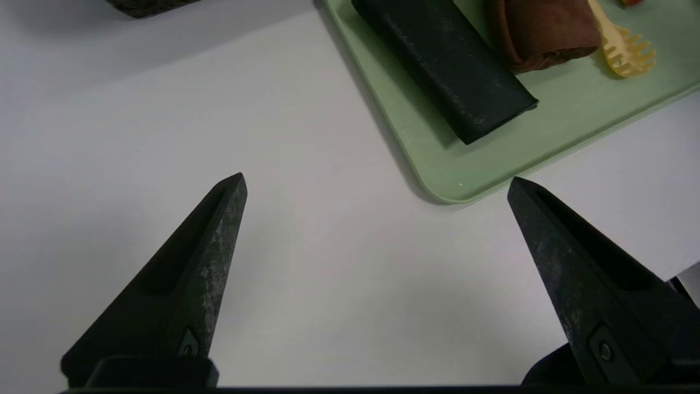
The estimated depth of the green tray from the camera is 33.8 centimeters.
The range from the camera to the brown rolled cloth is 29.0 centimeters.
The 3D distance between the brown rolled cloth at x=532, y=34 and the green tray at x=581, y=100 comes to 9.6 centimeters.
